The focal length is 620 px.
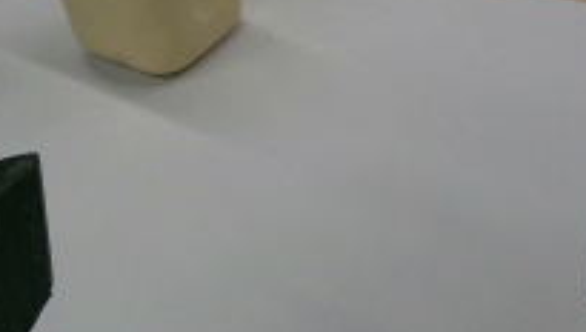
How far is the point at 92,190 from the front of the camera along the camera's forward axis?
0.925 ft

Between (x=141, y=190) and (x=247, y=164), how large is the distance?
0.164 ft

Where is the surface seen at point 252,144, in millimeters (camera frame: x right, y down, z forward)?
(-19, -11, 299)

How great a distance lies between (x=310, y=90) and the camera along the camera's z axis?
327 mm

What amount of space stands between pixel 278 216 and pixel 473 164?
3.61 inches

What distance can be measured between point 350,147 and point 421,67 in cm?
7.4

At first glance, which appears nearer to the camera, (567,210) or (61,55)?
(567,210)

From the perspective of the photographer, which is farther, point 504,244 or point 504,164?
point 504,164

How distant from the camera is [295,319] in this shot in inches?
9.15

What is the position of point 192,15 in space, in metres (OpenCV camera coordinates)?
(-0.052, -0.078, 0.317)

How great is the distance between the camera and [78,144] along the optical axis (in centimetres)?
30.4

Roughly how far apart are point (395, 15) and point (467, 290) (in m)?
0.192

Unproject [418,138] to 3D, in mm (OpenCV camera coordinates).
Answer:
(60, -13, 298)

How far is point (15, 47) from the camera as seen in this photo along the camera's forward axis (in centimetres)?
36.9

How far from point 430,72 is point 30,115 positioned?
21.4cm

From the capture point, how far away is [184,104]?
32.4 cm

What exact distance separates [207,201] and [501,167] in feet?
0.435

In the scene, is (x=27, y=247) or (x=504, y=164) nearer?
(x=27, y=247)

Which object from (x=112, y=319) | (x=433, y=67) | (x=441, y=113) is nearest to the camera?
(x=112, y=319)

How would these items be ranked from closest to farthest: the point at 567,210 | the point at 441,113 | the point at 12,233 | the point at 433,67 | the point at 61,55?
the point at 12,233 → the point at 567,210 → the point at 441,113 → the point at 433,67 → the point at 61,55

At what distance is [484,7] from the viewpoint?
37.4 cm

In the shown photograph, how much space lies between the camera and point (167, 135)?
30.6 centimetres

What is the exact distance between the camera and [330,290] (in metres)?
0.241
